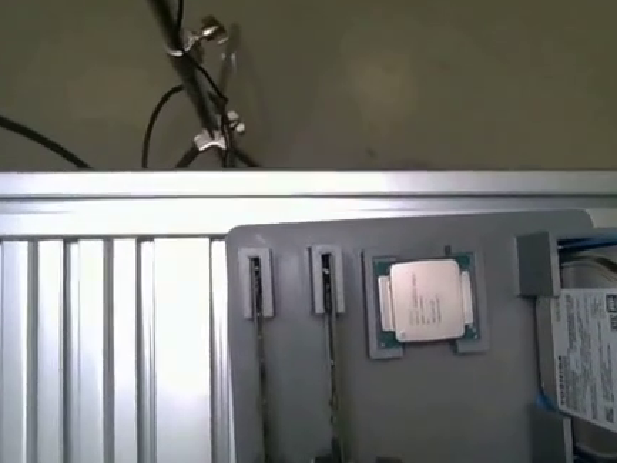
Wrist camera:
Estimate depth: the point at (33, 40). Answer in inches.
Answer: 46.7 inches
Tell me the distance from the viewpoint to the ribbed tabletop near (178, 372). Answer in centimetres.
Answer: 29.5 centimetres
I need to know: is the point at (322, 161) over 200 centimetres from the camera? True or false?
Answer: false
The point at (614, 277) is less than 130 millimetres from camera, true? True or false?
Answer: false
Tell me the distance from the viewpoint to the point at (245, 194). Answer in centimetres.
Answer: 31.2 centimetres
